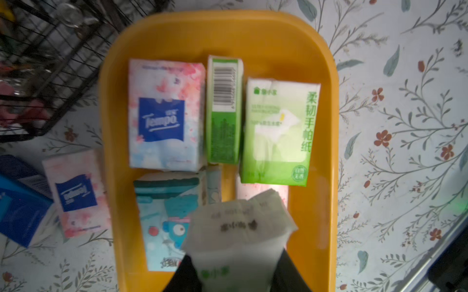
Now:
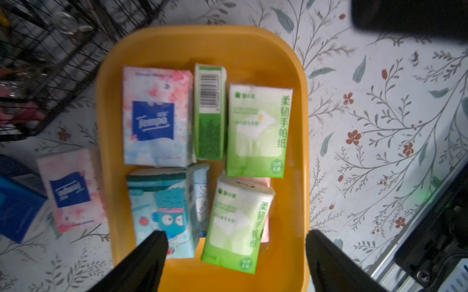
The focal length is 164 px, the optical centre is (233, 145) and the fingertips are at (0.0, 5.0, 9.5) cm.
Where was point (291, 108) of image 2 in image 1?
[318, 107]
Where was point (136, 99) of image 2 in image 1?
[143, 95]
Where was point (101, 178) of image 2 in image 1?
[106, 180]
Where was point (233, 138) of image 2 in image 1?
[250, 140]
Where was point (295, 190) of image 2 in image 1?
[317, 198]
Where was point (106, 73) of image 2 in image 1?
[110, 67]
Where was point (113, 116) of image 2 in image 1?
[118, 114]
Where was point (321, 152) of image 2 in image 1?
[346, 154]
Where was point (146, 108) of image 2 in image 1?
[153, 105]
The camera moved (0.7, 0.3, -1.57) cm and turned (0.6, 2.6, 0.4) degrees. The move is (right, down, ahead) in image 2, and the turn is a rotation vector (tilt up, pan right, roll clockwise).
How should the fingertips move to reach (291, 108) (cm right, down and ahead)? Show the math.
Same point in image 1: (318, 107)
Lens distortion: small
With the camera's turn undone = (318, 107) rotated by (-0.6, -2.6, -0.4) degrees = (308, 109)
Disparity in x = 308 - 291 = 17 px
Pixels from centre = 308 - 233 = 75 px
Depth = (focal length * move right - pixels from centre * move ahead) / disparity = (164 * 0.7 - 75 * (-1.57)) / 17 = (114.8 - (-117.75)) / 17 = 232.55 / 17 = 13.7 cm
Right of the camera ≈ 4.9 cm
Down from the camera ≈ -2.9 cm
Offset = (right, down, depth) - fingertips = (4.9, -2.9, 13.7) - (0.0, 5.0, 9.5) = (4.9, -7.9, 4.2) cm
Between the fingers? no
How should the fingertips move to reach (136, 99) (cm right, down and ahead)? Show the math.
Same point in image 1: (143, 95)
Lens distortion: small
With the camera's turn undone = (143, 95) rotated by (-0.6, -2.6, -0.4) degrees = (133, 96)
Disparity in x = 133 - 136 = -3 px, too small to triangulate
Depth by eye ≈ 12.6 cm
Right of the camera = (x - centre x) * depth / focal length = (136 - 233) * 12.6 / 164 = -7.5 cm
Down from the camera = (y - centre y) * depth / focal length = (99 - 145) * 12.6 / 164 = -3.5 cm
Offset = (right, down, depth) - fingertips = (-7.5, -3.5, 12.6) - (0.0, 5.0, 9.5) = (-7.5, -8.5, 3.1) cm
Between the fingers? no
